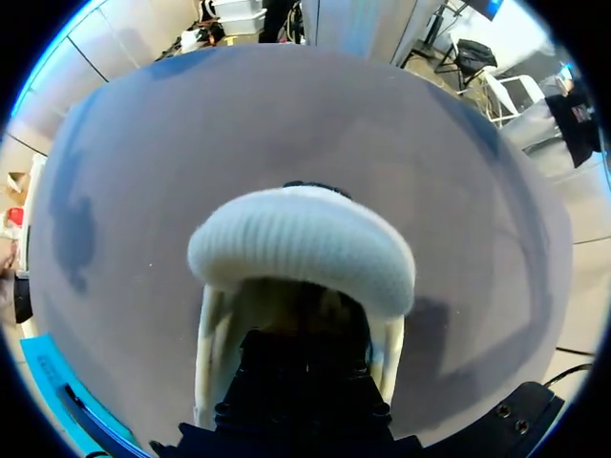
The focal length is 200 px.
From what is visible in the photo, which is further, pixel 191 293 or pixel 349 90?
pixel 349 90

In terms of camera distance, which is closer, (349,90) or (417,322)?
(417,322)

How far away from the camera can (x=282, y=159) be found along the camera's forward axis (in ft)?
0.505

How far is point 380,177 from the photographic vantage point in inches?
6.02

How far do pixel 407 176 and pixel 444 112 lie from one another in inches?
5.02

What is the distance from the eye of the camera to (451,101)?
170 mm

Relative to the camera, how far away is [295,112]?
0.160 meters

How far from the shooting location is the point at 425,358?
5.23 inches

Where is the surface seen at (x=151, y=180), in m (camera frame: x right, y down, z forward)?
(-0.149, -0.052, 0.152)

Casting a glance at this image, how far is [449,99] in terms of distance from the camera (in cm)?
17.1

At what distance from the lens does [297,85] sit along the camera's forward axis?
16.5 centimetres

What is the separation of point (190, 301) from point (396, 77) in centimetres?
32.1

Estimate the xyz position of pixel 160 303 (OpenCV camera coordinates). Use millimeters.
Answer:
(-126, 62, 137)

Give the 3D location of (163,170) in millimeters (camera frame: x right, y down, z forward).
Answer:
(-134, -61, 153)

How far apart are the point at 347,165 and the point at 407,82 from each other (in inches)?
6.30

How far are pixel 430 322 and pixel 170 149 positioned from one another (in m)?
0.291

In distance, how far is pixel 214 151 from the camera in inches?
6.10

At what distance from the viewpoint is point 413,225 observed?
148 mm

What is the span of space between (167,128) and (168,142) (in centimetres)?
2.3

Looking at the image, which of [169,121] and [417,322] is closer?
[417,322]

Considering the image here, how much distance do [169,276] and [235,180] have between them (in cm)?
9.8
